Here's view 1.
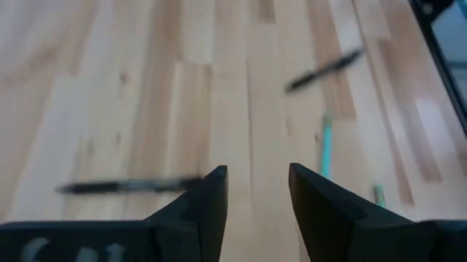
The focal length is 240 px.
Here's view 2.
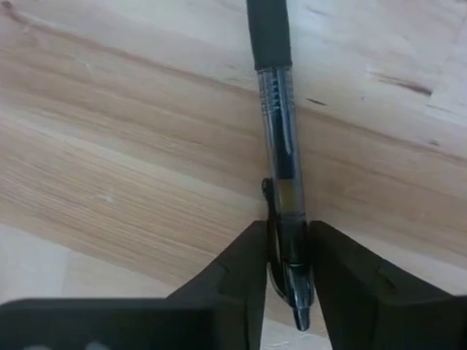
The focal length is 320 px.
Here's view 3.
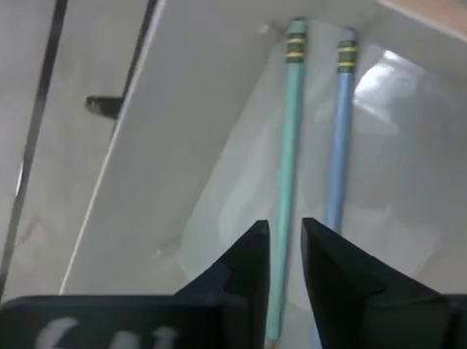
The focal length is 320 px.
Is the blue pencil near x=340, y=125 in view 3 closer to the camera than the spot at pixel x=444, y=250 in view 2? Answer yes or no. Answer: No
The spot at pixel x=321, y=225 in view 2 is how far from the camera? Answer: 9.6 centimeters
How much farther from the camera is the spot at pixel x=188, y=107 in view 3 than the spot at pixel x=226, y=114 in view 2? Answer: 5.3 centimeters
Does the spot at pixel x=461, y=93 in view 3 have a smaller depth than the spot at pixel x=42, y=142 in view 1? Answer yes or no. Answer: Yes
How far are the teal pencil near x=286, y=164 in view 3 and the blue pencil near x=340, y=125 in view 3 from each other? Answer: 3.5 centimeters
